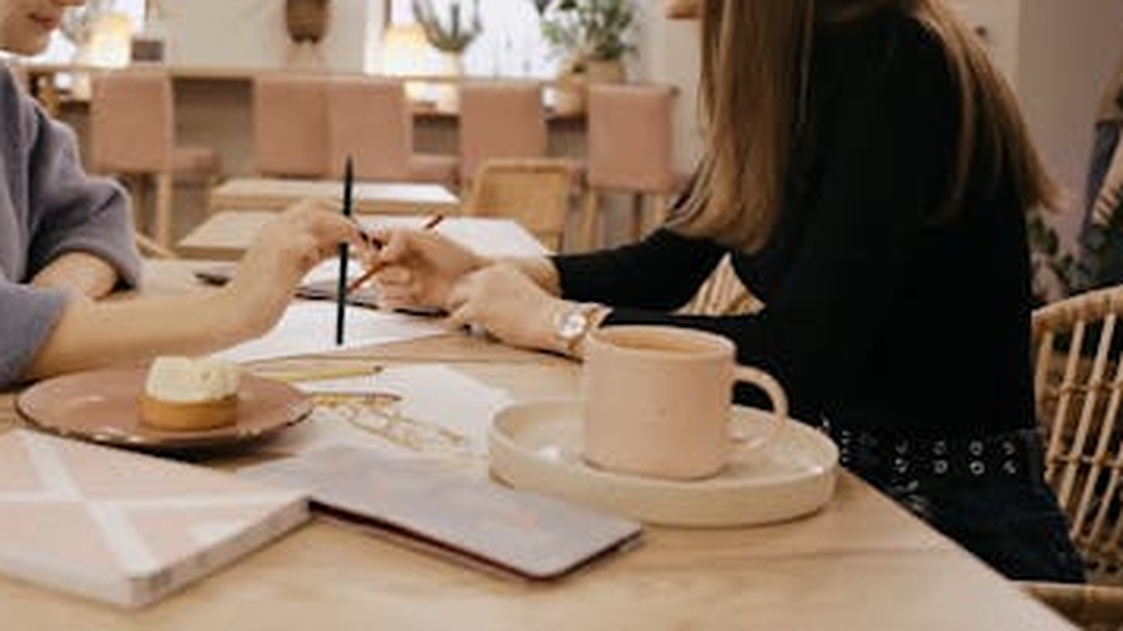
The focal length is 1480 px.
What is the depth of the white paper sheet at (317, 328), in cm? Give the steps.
Edges: (222, 352), (444, 328)
Physical span ≈ 22.5 cm
Apparent span = √((444 - 222)² + (352 - 328)²) = 223 px
Depth = focal length × physical span / apparent span = 1480 × 22.5 / 223 = 149.3 cm
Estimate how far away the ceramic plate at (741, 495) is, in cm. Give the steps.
Edges: (488, 455), (840, 471)
Physical span ≈ 20.7 cm
Apparent span = √((840 - 488)² + (471 - 455)²) = 352 px
Depth = focal length × physical span / apparent span = 1480 × 20.7 / 352 = 87.0 cm
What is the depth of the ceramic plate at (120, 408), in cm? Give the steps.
Edges: (14, 399), (308, 414)
Physical span ≈ 20.2 cm
Apparent span = √((308 - 14)² + (414 - 399)²) = 294 px
Depth = focal length × physical span / apparent span = 1480 × 20.2 / 294 = 101.7 cm
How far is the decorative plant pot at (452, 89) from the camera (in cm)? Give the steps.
Edges: (452, 52), (449, 113)
Physical span ≈ 32.3 cm
Apparent span = √((452 - 449)² + (113 - 52)²) = 61 px
Depth = focal length × physical span / apparent span = 1480 × 32.3 / 61 = 783.7 cm
